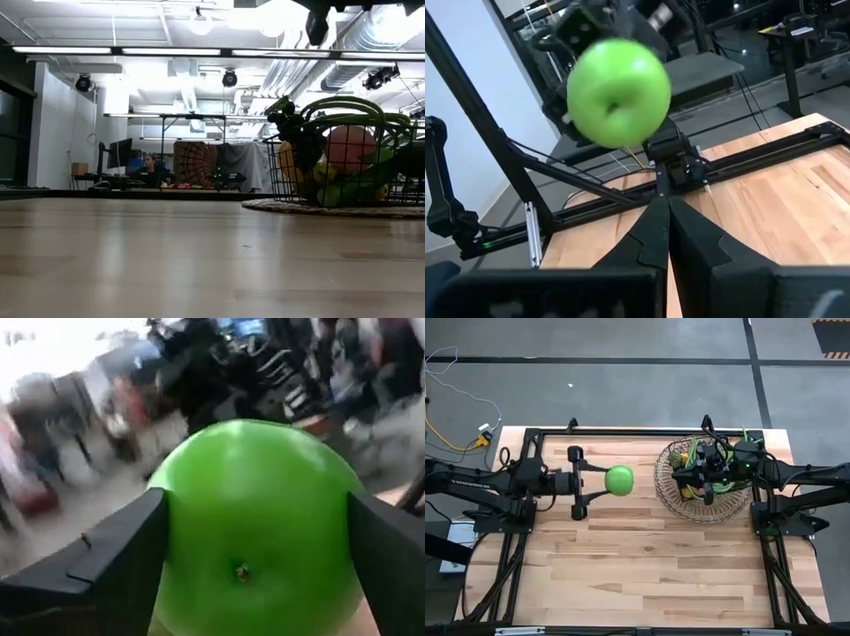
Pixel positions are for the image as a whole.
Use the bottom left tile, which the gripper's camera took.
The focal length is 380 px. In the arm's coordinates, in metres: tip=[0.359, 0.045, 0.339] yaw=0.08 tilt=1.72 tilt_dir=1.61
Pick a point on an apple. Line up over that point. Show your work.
Apple: at (255, 535)
Where the gripper would land: (264, 508)
Error right in the image ≈ -0.004 m
Error up in the image ≈ -0.019 m
Image right, in the arm's axes = (cos(yaw), sin(yaw)) = (cos(0.08), sin(0.08)) = (0.997, 0.080)
Image up, in the arm's axes = (-sin(yaw), cos(yaw)) = (-0.080, 0.997)
Move = error right · image right + error up · image up = -0.004 · (0.997, 0.080) + (-0.019) · (-0.080, 0.997) = (-0.002, -0.019) m
Goal = tip + move = (0.359, 0.045) + (-0.002, -0.019) = (0.357, 0.026) m
Distance to move = √((-0.002)² + (-0.019)²) = 0.019 m
Lined up before the move (within 0.02 m)? 0.019 < 0.02, so yes
